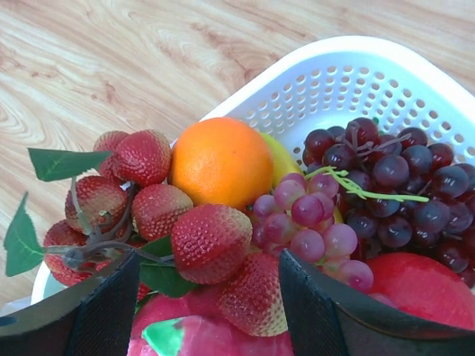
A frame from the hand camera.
Relative to the gripper, how far over to the left or right is the white basket at pixel (336,80)? (Unit: m) A rough figure will do.
0.10 m right

How far back from the lens is the white basket at pixel (336,80)? (Unit: m) A rough figure will do.
0.27 m

Teleop check — nudging the hand 0.1 m forward, would it still be short of the orange?
nope

